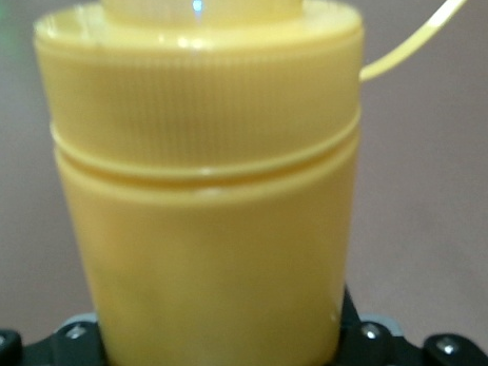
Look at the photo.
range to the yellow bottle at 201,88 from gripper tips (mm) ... 124
